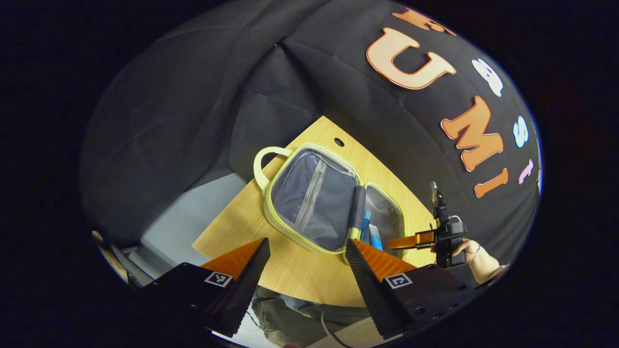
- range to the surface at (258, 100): 64.5 cm
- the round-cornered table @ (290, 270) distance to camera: 26.8 cm
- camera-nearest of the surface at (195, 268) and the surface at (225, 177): The surface at (195, 268)
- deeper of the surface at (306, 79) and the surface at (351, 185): The surface at (306, 79)
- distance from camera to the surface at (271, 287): 22.6 cm
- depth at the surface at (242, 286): 6.4 cm
